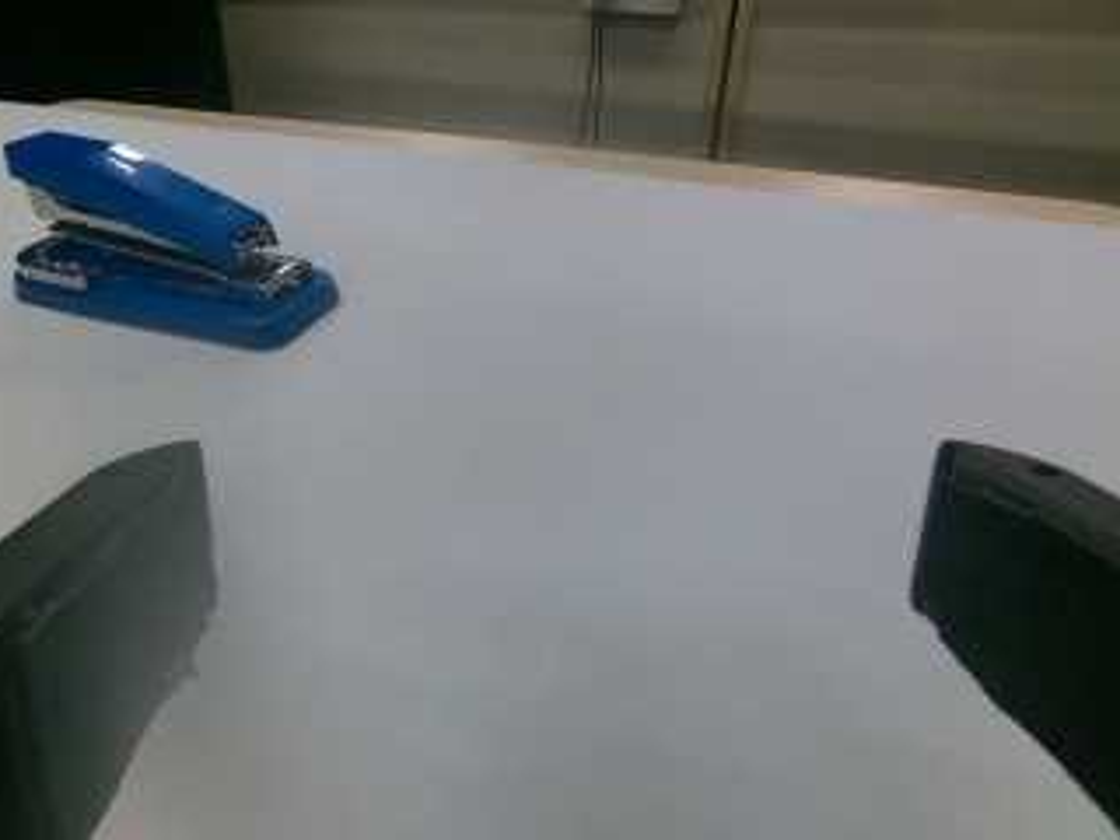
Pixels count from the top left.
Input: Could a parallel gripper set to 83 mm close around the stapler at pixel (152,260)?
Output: yep
